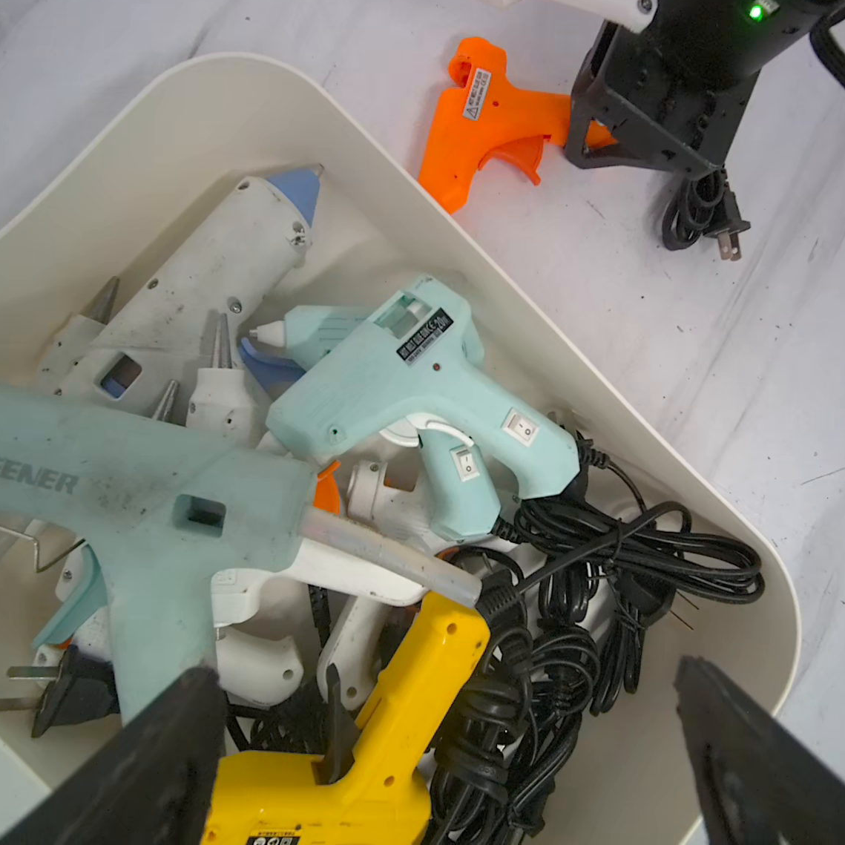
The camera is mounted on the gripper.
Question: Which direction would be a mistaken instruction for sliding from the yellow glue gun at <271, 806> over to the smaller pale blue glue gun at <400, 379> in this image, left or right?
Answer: Left.

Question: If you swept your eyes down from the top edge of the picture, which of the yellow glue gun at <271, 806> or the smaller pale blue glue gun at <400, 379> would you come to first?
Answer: The smaller pale blue glue gun.

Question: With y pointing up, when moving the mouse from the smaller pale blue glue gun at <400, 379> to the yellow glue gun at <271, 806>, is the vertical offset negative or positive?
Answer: Negative.

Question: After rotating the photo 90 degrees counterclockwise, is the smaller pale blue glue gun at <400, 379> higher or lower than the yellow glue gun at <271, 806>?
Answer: Higher.

